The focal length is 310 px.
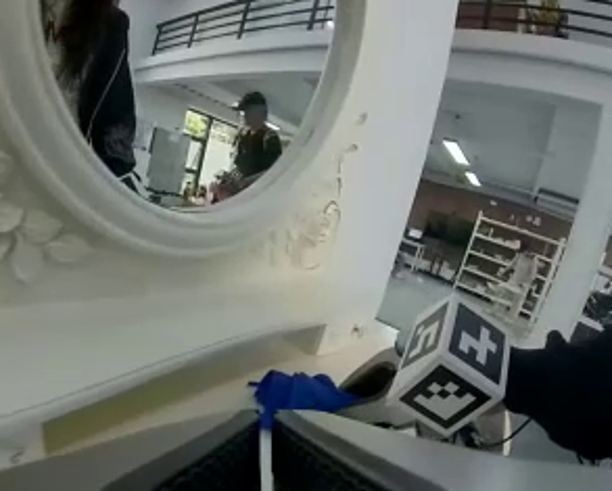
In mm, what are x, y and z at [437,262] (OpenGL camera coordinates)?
(2126, -262, -4915)

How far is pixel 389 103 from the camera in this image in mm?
646

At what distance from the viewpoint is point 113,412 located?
251mm

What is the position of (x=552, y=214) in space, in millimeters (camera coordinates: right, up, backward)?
(3809, 497, -4241)

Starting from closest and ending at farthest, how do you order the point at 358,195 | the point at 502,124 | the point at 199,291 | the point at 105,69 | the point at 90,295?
the point at 105,69 < the point at 90,295 < the point at 199,291 < the point at 358,195 < the point at 502,124

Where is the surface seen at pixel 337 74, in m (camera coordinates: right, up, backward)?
(0.057, 0.291, -0.499)

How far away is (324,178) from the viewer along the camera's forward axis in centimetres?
52.8

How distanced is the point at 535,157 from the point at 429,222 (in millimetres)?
1868

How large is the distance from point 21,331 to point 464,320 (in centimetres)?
36.1

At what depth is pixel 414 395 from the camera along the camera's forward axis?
0.227m

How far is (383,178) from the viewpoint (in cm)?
74.9

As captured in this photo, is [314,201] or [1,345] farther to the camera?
[314,201]

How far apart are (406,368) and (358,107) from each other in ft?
1.479

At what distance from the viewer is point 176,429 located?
8.1 centimetres

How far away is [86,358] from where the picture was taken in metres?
0.198

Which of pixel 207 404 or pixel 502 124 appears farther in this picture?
pixel 502 124

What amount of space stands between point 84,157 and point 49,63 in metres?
0.080

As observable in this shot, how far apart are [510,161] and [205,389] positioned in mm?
5152

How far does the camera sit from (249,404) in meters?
0.336

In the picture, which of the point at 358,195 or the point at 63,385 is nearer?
the point at 63,385

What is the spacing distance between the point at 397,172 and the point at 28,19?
32.13 inches

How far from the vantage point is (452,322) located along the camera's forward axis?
0.744 ft

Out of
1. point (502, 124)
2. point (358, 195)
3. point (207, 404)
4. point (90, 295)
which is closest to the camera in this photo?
point (90, 295)
